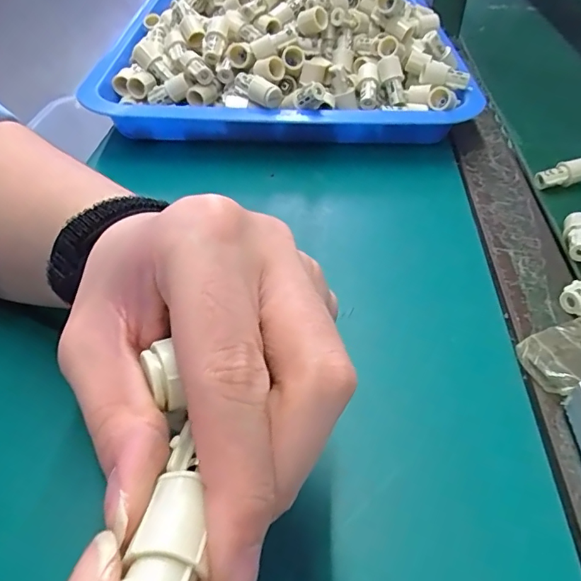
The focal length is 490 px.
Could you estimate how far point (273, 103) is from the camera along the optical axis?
0.38 metres

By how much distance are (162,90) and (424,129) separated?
0.744 feet

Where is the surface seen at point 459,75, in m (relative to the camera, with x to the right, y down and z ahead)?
(0.143, -0.182, 0.401)

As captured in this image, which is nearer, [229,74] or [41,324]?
[41,324]

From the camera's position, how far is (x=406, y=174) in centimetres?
40.0

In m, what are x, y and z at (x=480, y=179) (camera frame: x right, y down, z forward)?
(0.150, -0.088, 0.378)

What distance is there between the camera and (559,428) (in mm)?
234

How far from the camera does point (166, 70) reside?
43.0 cm

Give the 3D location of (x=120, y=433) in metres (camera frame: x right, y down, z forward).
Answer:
(-0.040, 0.034, 0.119)

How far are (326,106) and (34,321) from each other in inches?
10.29

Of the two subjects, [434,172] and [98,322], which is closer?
[98,322]

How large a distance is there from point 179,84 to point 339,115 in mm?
142

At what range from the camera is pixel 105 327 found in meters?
0.14

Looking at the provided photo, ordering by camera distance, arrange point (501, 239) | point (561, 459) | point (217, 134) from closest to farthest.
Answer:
point (561, 459), point (501, 239), point (217, 134)

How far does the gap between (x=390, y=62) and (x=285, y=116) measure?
10.9 centimetres

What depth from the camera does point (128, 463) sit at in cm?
11.2

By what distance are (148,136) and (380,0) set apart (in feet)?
0.77

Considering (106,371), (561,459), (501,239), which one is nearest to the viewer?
(106,371)

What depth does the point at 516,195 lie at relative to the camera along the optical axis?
1.194 ft

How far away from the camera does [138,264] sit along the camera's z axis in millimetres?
137

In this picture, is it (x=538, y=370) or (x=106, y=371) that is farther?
(x=538, y=370)

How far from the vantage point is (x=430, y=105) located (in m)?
0.39

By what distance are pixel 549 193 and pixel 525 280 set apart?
0.432ft
